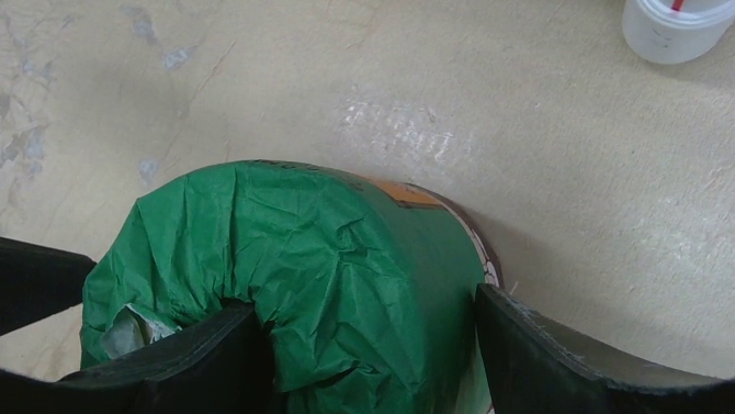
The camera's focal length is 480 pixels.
[request] How long is a straight line from the fingertips to the green roll at (327,245)?
A. 20.0 centimeters B. 43.9 centimeters C. 9.1 centimeters D. 4.2 centimeters
[reply] D.
